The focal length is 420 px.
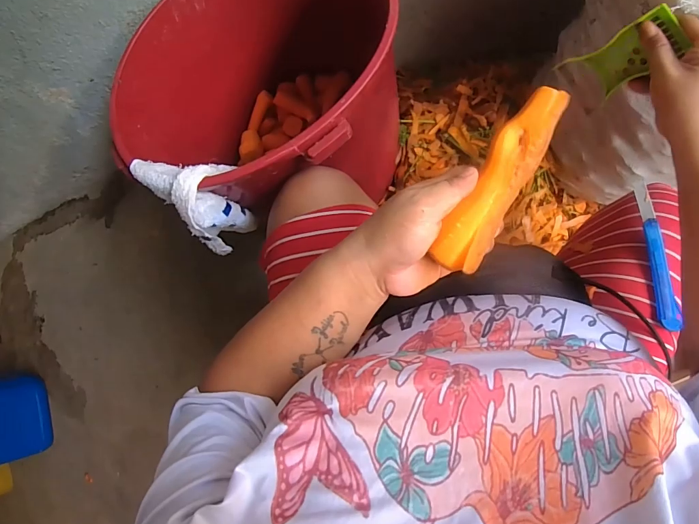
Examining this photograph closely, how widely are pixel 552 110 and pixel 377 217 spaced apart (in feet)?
0.540

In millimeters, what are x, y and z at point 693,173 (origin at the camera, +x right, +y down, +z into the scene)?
(258, -74, 236)

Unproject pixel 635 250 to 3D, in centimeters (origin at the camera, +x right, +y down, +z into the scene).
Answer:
(33.6, -1.7, 41.4)

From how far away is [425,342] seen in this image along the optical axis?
32.7cm

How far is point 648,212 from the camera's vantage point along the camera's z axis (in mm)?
392

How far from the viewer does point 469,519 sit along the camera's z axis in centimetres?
19.1

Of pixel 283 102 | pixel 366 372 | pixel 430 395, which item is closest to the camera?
pixel 430 395

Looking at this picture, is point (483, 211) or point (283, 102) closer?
point (483, 211)

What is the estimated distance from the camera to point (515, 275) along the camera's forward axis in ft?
1.223

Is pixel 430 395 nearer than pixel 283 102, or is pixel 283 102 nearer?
pixel 430 395

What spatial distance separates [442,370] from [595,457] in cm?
11.1

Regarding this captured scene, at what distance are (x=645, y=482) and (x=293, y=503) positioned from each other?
0.197 meters

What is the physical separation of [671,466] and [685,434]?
3.2 cm

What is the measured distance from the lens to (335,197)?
49.2 cm

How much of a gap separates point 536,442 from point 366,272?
170 millimetres

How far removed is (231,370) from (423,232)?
0.201 metres

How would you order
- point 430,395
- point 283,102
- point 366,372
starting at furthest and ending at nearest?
point 283,102 → point 366,372 → point 430,395

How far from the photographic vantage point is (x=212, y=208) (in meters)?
0.538

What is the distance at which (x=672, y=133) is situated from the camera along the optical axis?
0.237 m

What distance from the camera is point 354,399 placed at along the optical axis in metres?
0.255

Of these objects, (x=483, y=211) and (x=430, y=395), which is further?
(x=483, y=211)

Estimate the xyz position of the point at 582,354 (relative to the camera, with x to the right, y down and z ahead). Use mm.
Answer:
(151, 62, 241)

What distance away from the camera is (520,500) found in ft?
0.622
